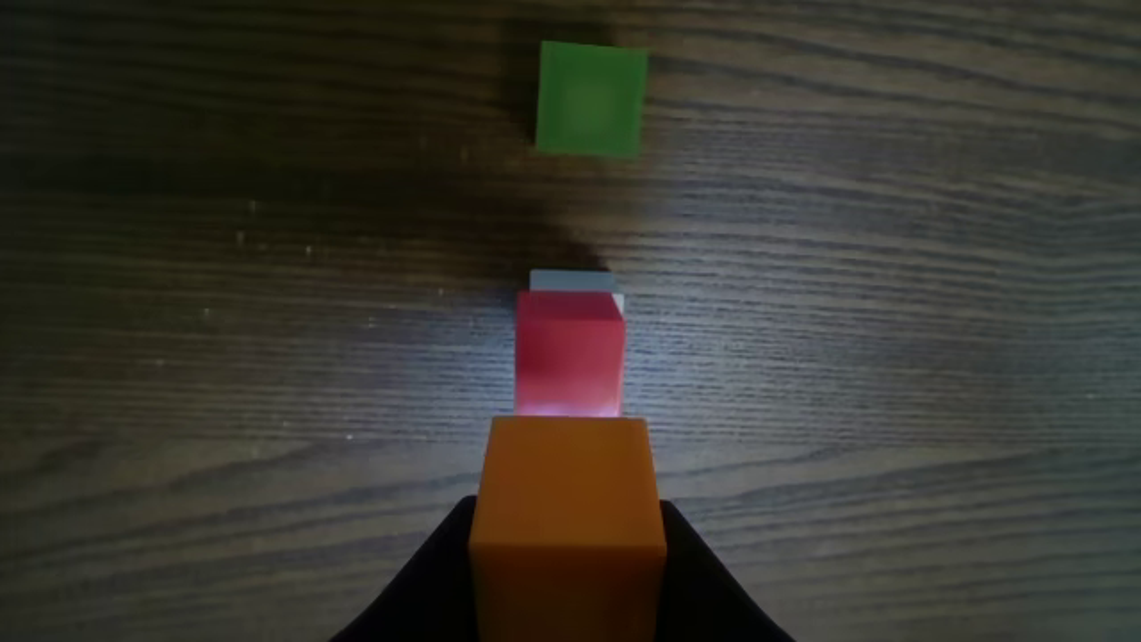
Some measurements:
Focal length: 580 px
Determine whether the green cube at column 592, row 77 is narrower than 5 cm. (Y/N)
Y

